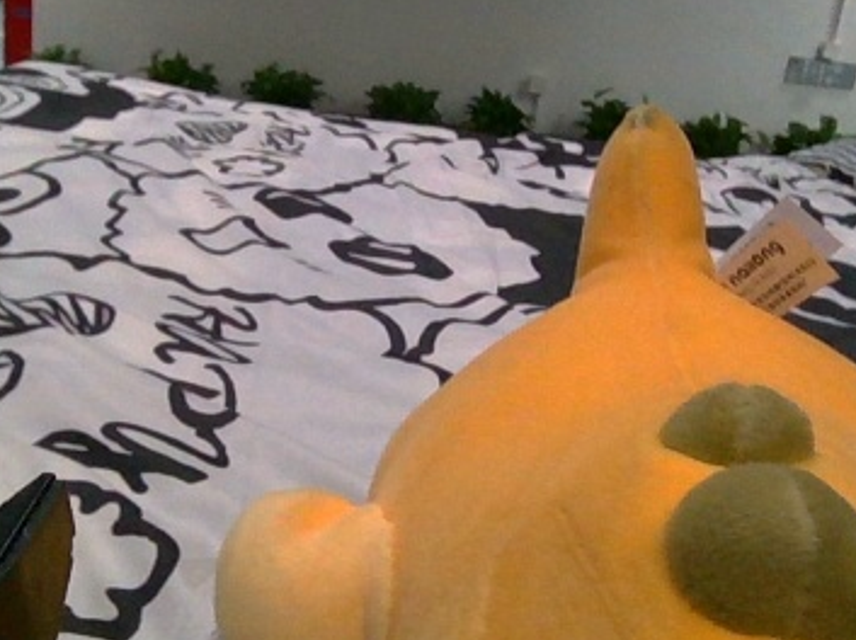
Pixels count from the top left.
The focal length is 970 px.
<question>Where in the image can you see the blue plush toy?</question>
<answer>Not in frame.</answer>
